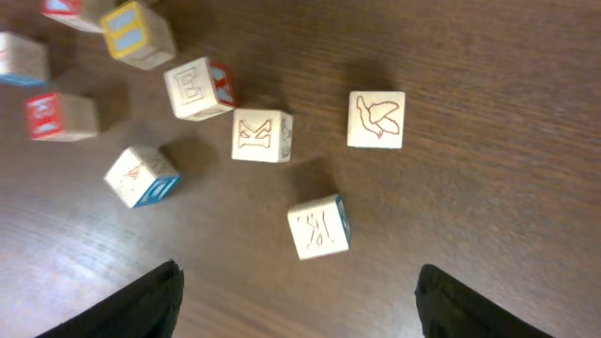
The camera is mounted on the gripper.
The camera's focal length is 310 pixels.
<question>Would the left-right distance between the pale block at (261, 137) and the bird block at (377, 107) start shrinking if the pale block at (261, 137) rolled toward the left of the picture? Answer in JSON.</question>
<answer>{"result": "no"}</answer>
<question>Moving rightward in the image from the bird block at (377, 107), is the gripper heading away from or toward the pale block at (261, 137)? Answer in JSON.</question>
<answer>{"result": "away from"}</answer>
